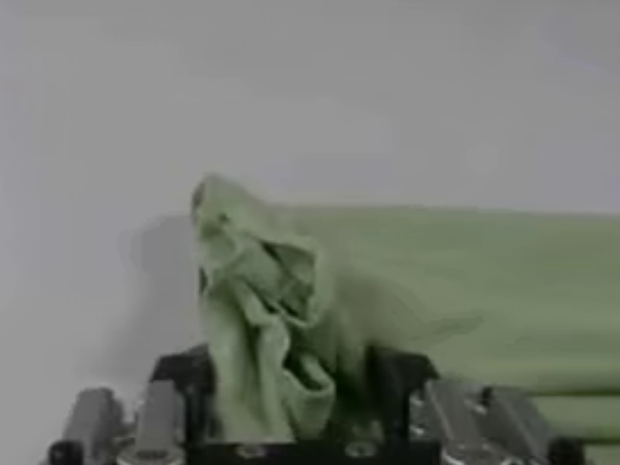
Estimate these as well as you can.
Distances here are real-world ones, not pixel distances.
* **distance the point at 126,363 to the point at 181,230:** 3 inches.
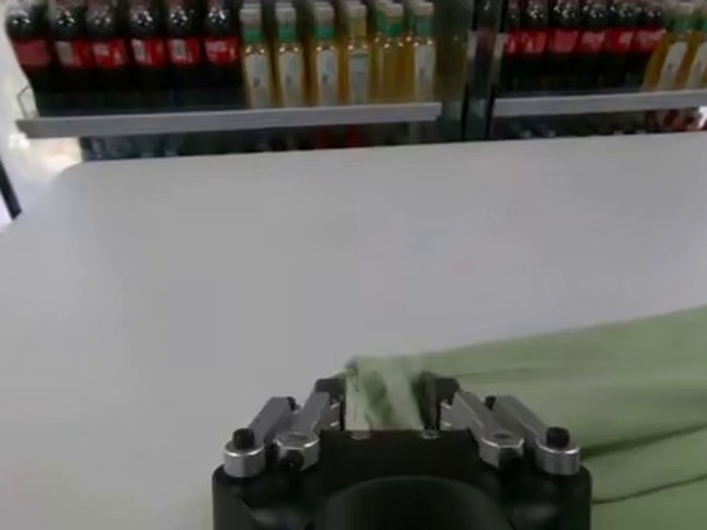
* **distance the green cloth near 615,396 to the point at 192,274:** 12 inches.
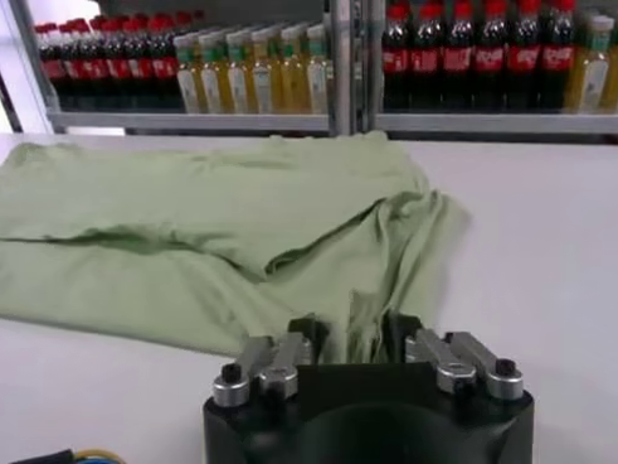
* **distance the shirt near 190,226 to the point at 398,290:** 7 inches.
